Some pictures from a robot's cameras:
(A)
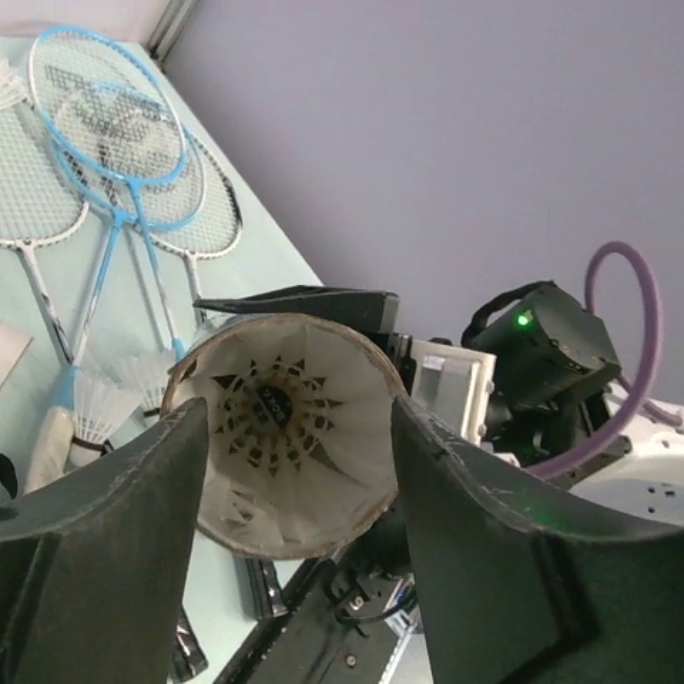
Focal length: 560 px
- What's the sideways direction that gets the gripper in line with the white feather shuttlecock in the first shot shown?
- Left
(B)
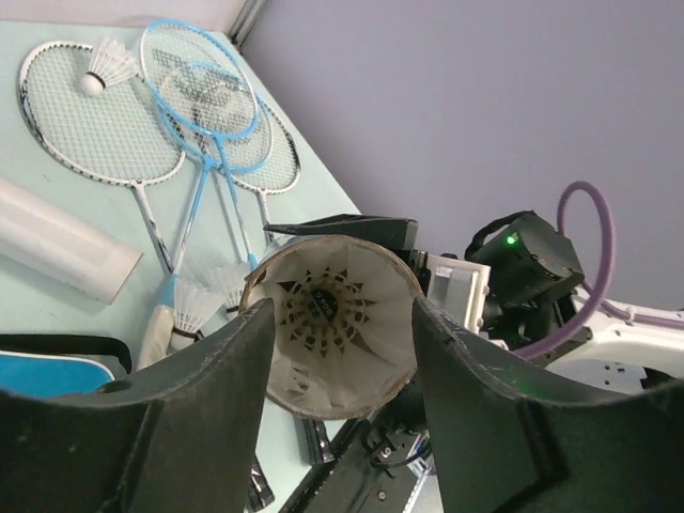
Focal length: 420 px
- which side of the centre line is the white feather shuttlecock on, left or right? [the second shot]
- Left
